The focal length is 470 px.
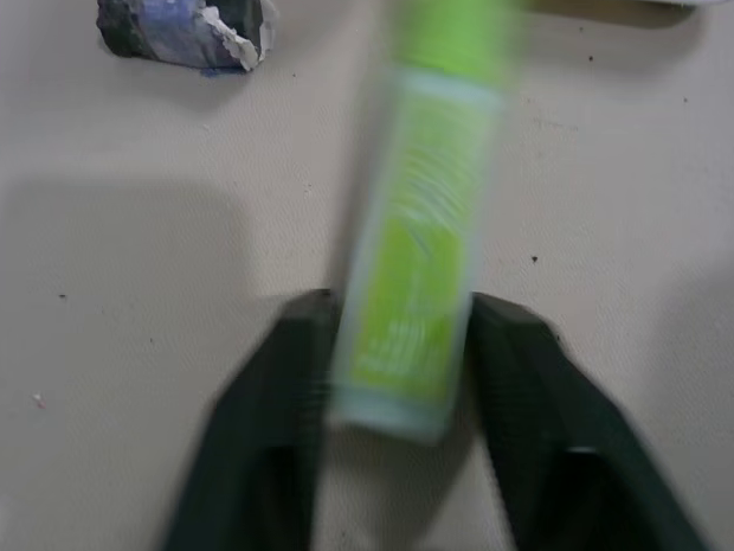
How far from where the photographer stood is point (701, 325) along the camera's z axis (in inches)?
3.96

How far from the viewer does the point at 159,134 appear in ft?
0.381

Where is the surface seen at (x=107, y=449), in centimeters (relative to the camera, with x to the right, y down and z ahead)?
(-5.4, 3.6, 9.5)

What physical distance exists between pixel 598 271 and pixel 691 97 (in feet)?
0.182

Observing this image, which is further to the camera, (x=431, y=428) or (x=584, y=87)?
(x=584, y=87)

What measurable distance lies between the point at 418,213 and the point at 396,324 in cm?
2.4

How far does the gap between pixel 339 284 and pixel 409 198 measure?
0.024 m

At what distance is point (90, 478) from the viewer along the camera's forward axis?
94mm

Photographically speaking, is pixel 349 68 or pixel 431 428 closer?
pixel 431 428

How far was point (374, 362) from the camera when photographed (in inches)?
3.40

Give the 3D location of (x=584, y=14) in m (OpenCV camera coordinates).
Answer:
(0.057, -0.069, 0.121)

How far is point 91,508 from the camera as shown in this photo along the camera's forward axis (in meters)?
0.092

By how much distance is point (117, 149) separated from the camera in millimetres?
115

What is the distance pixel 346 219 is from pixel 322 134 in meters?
0.024

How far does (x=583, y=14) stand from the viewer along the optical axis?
121 millimetres

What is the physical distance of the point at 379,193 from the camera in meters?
0.108

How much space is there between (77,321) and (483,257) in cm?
9.1

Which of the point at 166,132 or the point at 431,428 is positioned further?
the point at 166,132

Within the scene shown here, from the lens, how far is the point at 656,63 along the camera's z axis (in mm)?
119

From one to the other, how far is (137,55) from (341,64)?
52 mm

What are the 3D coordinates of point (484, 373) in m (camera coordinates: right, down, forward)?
(0.022, 0.019, 0.089)
